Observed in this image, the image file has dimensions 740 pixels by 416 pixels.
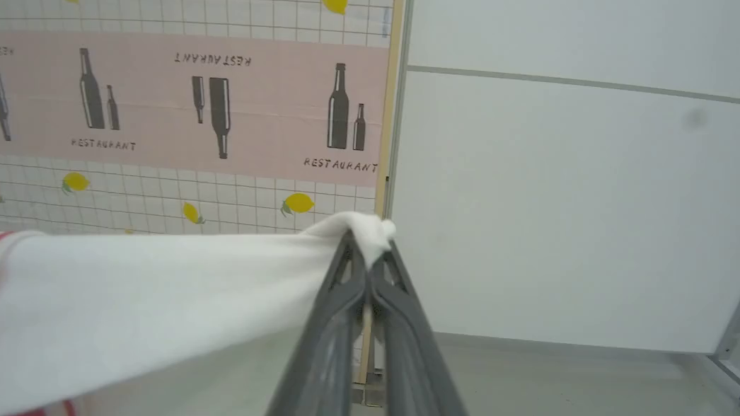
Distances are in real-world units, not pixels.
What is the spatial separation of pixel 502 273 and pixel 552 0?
2.434 ft

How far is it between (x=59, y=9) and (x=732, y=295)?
1982mm

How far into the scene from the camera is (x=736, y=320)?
1083 millimetres

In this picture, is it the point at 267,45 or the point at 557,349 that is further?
the point at 557,349

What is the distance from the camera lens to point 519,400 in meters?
1.050

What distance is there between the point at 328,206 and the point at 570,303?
82.8 cm

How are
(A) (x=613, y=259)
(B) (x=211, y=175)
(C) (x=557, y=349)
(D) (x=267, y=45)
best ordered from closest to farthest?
(D) (x=267, y=45), (B) (x=211, y=175), (A) (x=613, y=259), (C) (x=557, y=349)

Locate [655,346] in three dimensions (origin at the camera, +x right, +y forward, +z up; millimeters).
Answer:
(931, 1145, -452)

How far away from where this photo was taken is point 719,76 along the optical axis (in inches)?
34.57

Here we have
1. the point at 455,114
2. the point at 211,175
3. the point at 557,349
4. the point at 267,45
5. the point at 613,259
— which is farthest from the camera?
the point at 557,349

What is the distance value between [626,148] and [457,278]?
581mm

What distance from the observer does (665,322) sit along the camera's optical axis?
111.5 centimetres

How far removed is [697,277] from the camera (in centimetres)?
105.8

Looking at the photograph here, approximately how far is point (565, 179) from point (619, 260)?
315 mm

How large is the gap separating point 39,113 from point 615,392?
1797 millimetres

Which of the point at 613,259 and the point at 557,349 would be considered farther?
the point at 557,349

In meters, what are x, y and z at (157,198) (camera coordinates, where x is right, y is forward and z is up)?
(-0.542, 0.864, 0.024)

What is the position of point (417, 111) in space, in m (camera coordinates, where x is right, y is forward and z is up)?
(0.126, 0.937, 0.258)

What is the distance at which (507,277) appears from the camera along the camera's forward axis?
1.086m

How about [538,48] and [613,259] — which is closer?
[538,48]

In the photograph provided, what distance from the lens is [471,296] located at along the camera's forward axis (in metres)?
1.115

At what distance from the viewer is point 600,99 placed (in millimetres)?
907

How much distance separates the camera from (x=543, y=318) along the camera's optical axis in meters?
1.128
